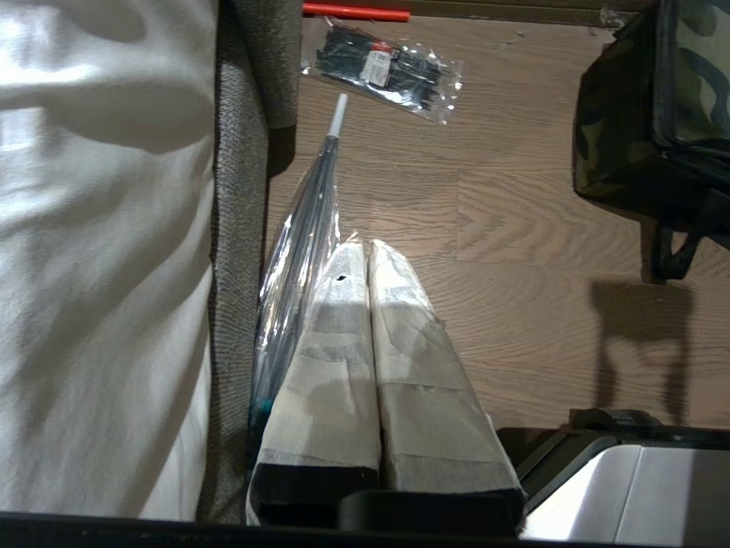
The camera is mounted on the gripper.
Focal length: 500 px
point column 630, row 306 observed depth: 28 in
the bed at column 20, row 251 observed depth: 6 in
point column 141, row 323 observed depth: 9 in
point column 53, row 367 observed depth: 6 in
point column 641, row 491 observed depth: 17 in
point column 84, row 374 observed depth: 7 in
